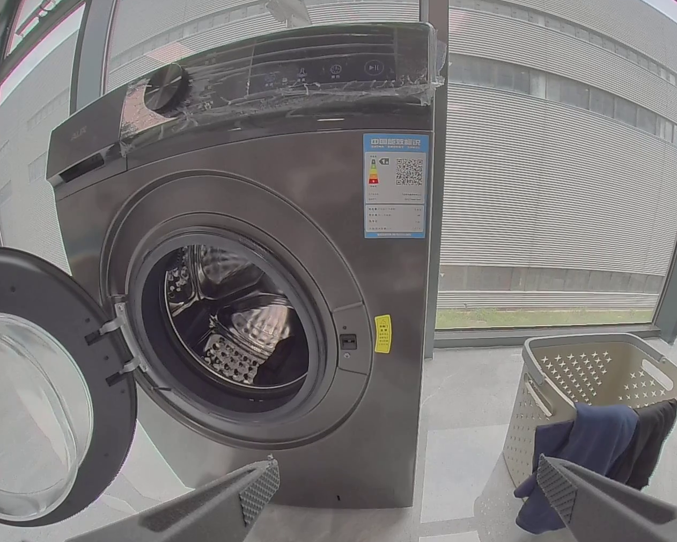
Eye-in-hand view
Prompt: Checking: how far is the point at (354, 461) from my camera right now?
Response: Approx. 43.0 centimetres.

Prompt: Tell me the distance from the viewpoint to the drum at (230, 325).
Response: Approx. 71.7 centimetres.

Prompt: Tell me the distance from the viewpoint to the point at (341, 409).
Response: Approx. 39.7 centimetres.

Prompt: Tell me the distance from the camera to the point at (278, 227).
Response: Approx. 33.4 centimetres.

